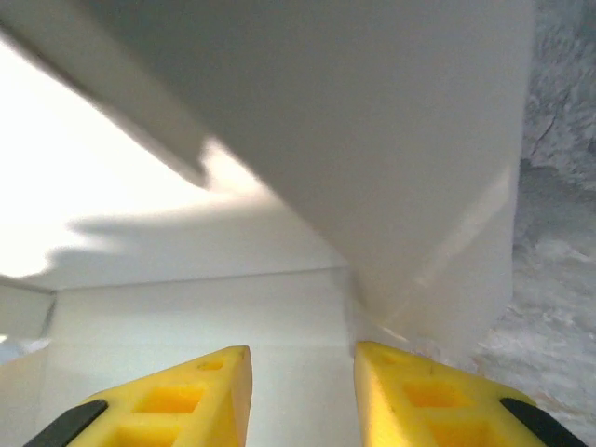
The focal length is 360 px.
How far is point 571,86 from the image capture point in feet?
0.30

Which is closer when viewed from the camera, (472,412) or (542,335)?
(472,412)

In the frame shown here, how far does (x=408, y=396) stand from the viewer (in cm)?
7.1

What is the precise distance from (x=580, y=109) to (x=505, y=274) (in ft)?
0.16

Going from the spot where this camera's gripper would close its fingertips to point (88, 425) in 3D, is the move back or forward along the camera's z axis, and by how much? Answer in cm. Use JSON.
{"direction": "back", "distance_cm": 3.5}

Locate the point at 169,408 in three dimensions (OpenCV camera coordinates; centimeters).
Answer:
(-2.6, 3.7, 7.3)

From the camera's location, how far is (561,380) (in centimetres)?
11.0

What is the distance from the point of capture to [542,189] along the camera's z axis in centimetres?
10.0

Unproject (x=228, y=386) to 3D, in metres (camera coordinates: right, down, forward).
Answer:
(-0.014, 0.032, 0.071)

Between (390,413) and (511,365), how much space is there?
0.08 metres

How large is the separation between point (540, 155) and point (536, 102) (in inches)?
0.56

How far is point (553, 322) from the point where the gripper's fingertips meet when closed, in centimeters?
7.6

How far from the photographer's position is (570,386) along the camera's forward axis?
0.11 m

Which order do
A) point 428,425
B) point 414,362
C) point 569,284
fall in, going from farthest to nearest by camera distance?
point 569,284 → point 414,362 → point 428,425

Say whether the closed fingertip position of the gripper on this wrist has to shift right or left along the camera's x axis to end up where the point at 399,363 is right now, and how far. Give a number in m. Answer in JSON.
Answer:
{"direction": "right", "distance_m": 0.021}

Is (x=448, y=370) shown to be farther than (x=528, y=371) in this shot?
No

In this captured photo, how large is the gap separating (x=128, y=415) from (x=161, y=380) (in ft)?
0.04

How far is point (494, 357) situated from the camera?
4.58 inches

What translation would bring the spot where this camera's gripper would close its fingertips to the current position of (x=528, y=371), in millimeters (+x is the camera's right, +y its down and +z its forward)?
(71, 11, 20)

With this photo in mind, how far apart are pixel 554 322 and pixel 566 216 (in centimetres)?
3.2

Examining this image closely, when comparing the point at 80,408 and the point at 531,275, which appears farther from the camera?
the point at 531,275

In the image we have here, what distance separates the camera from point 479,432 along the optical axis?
2.32 inches

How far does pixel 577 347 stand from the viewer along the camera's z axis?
106 mm

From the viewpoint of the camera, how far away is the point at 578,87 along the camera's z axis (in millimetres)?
92

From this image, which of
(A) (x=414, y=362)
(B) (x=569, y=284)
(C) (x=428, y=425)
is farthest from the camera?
(B) (x=569, y=284)

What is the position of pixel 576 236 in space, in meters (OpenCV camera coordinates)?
(0.077, 0.003, 0.099)
